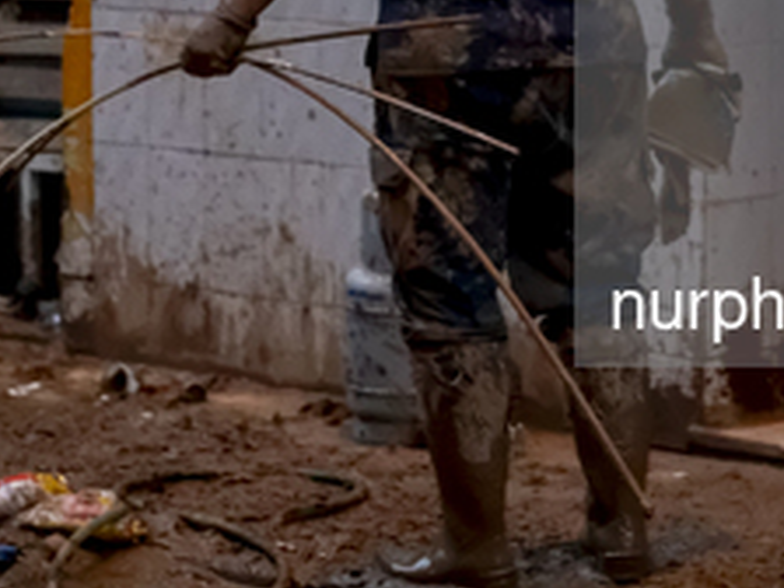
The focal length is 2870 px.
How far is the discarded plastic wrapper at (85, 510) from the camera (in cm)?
677.0
